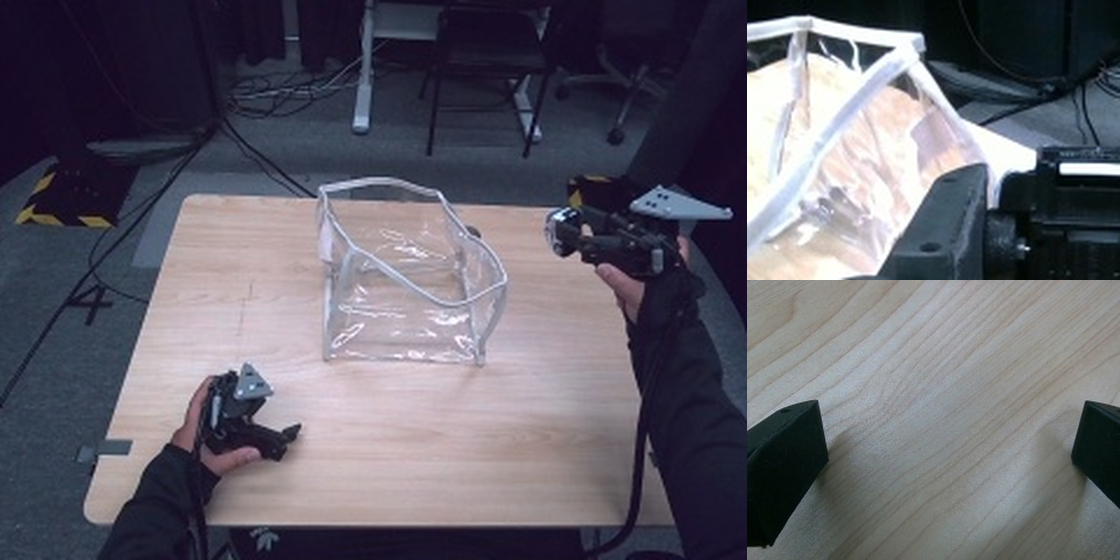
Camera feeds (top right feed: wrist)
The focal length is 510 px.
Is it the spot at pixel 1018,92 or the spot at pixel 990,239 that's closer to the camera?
the spot at pixel 990,239
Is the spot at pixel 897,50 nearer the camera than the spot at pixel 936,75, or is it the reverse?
the spot at pixel 897,50
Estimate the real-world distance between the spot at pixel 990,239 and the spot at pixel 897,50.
about 17.6 cm
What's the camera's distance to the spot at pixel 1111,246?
about 8.7 cm
